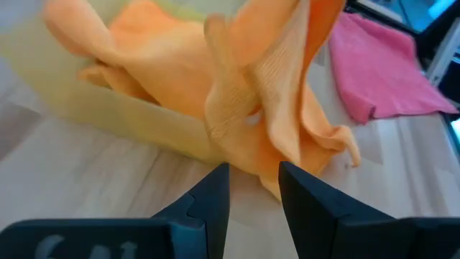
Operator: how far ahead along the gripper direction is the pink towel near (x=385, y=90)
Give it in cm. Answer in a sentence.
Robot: To be level with the pink towel near (x=385, y=90), the gripper must still advance 28.9 cm.
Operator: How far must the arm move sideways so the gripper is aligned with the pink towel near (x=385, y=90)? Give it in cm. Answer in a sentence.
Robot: Measured left/right from the fingertips, the pink towel near (x=385, y=90) sits 24.4 cm right.
